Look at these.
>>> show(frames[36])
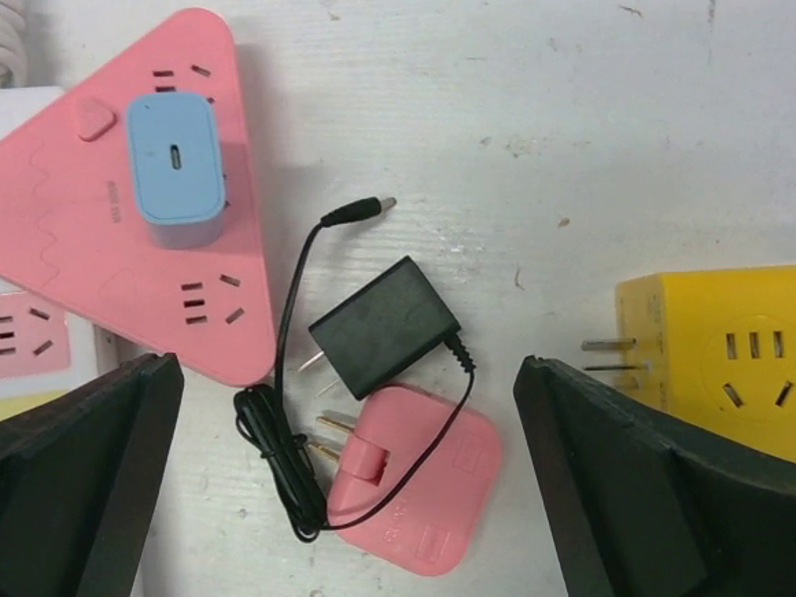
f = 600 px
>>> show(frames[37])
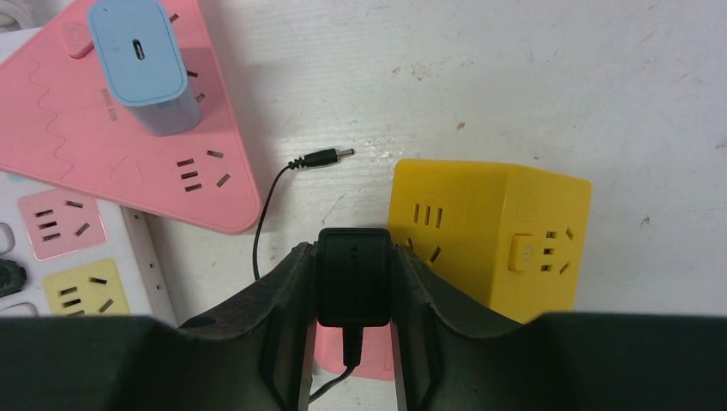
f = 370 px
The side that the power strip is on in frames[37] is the left.
